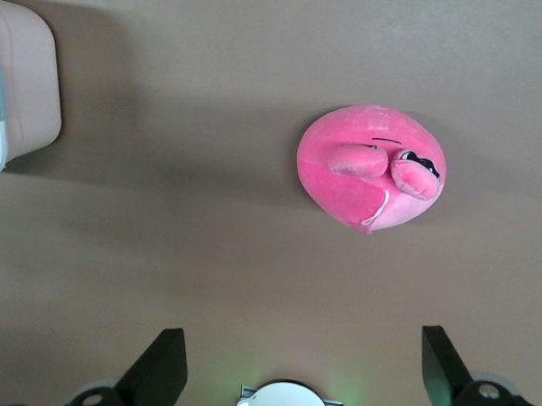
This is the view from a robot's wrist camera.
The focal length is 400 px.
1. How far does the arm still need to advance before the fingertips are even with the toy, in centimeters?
23.3
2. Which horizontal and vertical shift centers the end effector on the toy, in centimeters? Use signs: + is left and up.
-5.0, 5.5
